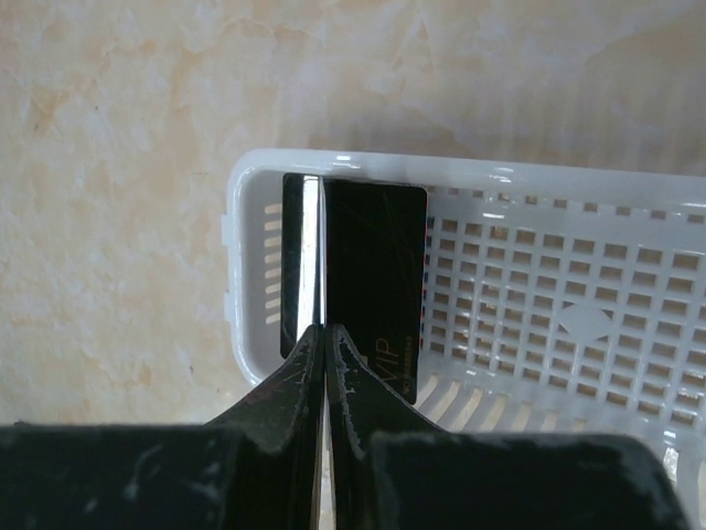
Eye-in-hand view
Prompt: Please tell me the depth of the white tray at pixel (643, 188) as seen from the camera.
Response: Approximately 118 mm.

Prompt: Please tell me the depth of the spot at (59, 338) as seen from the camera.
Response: Approximately 407 mm.

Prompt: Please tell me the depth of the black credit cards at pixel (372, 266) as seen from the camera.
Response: Approximately 180 mm.

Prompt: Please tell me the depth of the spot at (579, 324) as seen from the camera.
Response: Approximately 168 mm.

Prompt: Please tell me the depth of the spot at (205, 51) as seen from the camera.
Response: Approximately 242 mm.

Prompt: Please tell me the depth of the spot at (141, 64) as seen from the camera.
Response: Approximately 270 mm.

